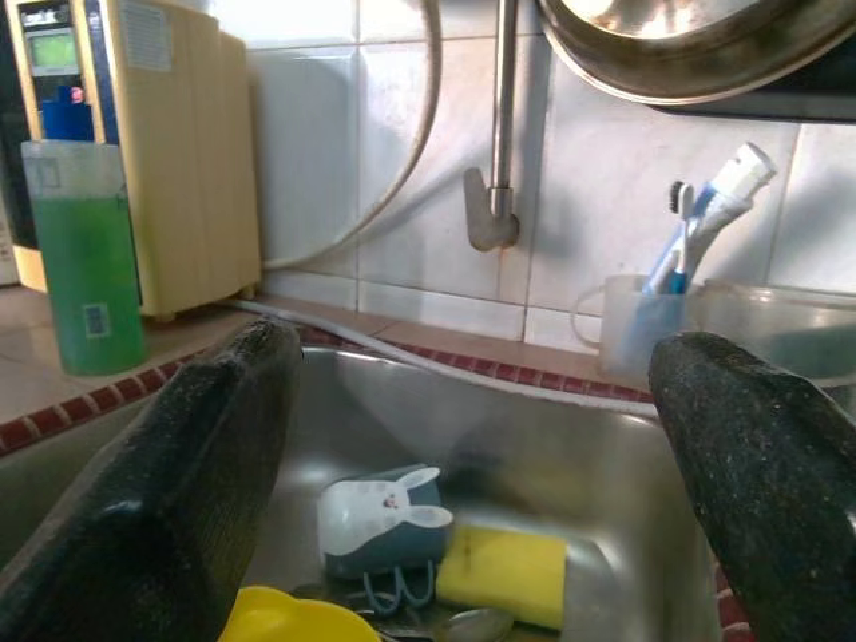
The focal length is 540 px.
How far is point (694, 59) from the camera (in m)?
0.363
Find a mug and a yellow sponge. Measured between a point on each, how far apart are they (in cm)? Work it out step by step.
Mug: at (384, 522), depth ≈ 41.4 cm
Yellow sponge: at (500, 569), depth ≈ 41.6 cm
Offset in the image plane ≈ 9.8 cm
Depth offset = 41.6 - 41.4 = 0.2 cm
Distance = sqrt(offset in the image plane^2 + depth offset^2) = sqrt(9.8^2 + 0.2^2) = 9.8 cm
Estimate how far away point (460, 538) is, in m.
0.448
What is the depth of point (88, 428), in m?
0.370
